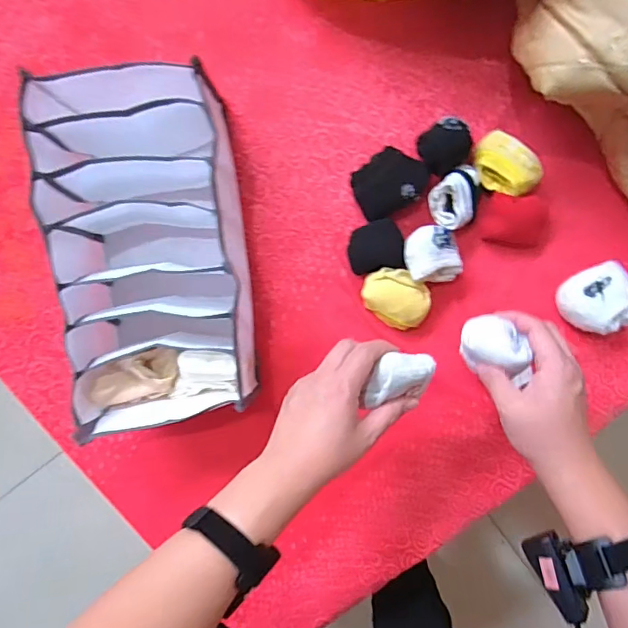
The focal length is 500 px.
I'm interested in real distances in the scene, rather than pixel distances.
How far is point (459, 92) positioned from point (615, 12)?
0.605 ft

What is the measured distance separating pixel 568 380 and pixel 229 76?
51.0cm

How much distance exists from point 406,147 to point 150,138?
29.9cm

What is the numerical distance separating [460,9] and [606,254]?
344 millimetres

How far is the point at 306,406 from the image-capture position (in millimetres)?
422

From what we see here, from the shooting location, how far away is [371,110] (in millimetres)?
615

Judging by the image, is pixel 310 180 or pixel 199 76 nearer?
pixel 199 76

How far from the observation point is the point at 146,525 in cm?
63.2

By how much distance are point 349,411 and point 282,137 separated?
36.1 cm

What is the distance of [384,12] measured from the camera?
599 millimetres

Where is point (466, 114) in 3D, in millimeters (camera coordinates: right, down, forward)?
(185, -241, 611)

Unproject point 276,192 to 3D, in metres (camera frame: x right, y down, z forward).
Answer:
(-0.044, -0.147, 0.624)

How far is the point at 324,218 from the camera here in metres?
0.619

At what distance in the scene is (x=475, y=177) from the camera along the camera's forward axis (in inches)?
22.78

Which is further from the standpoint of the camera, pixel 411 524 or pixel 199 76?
pixel 411 524

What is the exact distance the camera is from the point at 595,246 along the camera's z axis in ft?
2.007

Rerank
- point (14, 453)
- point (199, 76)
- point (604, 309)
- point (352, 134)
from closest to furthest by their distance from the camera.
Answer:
point (199, 76) < point (604, 309) < point (352, 134) < point (14, 453)

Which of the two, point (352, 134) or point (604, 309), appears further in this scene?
point (352, 134)

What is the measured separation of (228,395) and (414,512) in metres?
0.292

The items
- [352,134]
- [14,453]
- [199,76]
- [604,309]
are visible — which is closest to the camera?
[199,76]

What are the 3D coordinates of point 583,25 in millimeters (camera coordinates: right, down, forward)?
(252, -268, 470)

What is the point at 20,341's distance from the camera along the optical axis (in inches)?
24.59

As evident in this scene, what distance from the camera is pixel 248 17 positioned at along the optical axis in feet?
2.026
